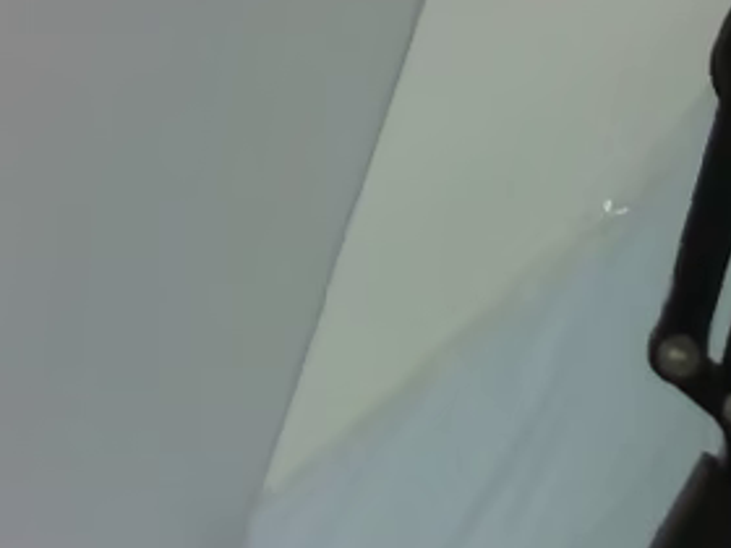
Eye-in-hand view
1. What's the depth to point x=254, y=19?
Roughly 20.8 in.
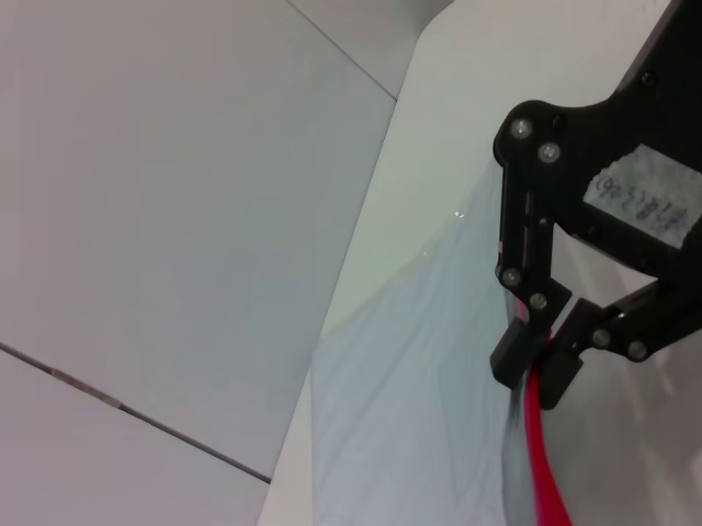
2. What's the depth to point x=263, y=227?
Roughly 18.9 in.
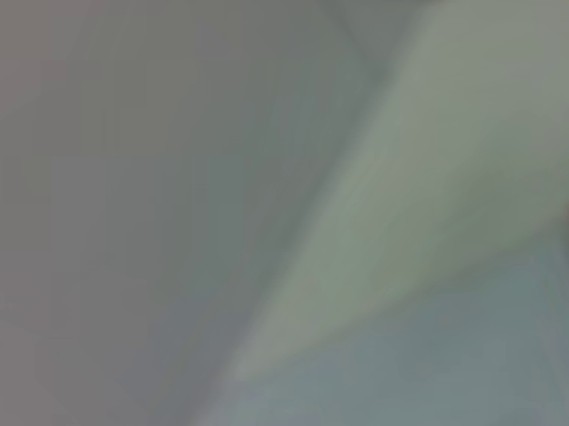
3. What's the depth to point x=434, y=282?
Roughly 17.9 in.
